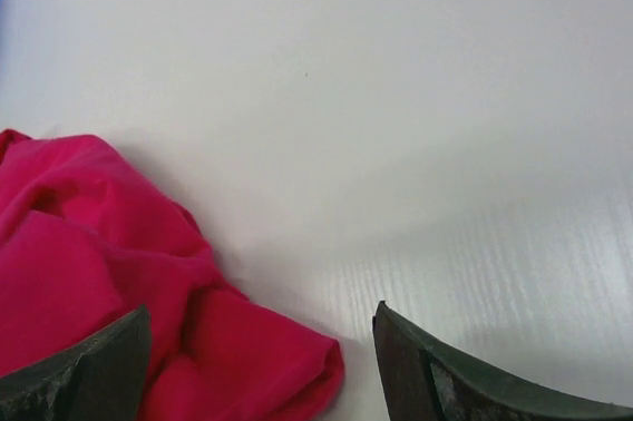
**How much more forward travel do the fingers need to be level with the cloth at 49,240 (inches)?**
2.2 in

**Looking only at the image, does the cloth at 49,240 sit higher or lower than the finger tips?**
higher

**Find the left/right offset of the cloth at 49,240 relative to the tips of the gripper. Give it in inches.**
left: 3.9 in

